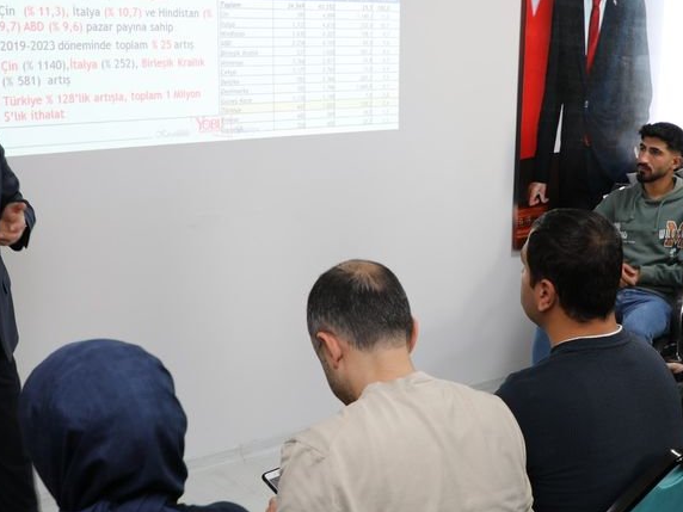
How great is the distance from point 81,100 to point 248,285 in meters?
0.92

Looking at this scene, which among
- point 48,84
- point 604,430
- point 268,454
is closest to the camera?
point 604,430

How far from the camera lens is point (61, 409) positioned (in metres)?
1.39

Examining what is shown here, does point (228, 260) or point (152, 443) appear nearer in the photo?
point (152, 443)

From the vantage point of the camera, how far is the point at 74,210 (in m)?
3.52

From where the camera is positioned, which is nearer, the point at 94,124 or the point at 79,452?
the point at 79,452

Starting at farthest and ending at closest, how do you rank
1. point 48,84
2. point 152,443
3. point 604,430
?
point 48,84
point 604,430
point 152,443

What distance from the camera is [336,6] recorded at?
4040mm

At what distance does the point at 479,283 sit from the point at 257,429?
4.20 ft

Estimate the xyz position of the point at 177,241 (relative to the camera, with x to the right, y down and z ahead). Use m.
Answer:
(-0.57, -0.05, 3.76)

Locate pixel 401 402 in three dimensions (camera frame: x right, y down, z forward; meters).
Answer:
(0.10, 0.23, 1.70)

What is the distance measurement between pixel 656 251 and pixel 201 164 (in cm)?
193

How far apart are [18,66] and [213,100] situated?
0.68m

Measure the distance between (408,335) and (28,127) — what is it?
6.37 feet

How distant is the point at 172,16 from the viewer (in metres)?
3.61

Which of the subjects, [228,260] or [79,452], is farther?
[228,260]

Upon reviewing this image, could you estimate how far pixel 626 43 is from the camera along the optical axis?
506cm

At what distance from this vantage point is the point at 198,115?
374 centimetres

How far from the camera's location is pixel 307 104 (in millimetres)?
4023

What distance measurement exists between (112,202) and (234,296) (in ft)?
1.98

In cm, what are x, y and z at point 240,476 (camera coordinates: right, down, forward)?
(-36, 80, 390)

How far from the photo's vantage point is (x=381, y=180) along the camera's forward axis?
432 centimetres

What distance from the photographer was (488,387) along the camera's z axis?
4.92 m
